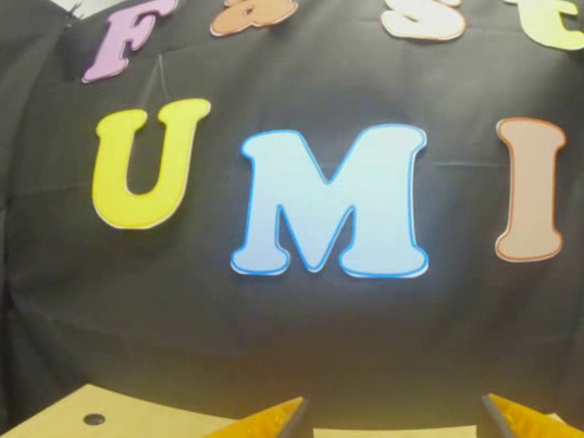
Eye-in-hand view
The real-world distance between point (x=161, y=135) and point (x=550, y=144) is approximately 0.874 meters.
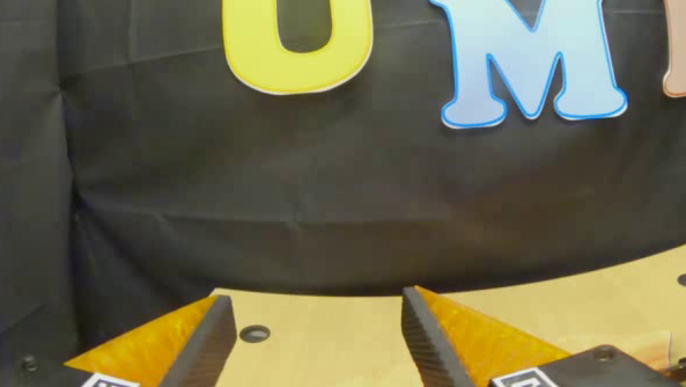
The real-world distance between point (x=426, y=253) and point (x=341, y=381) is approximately 0.350 meters.
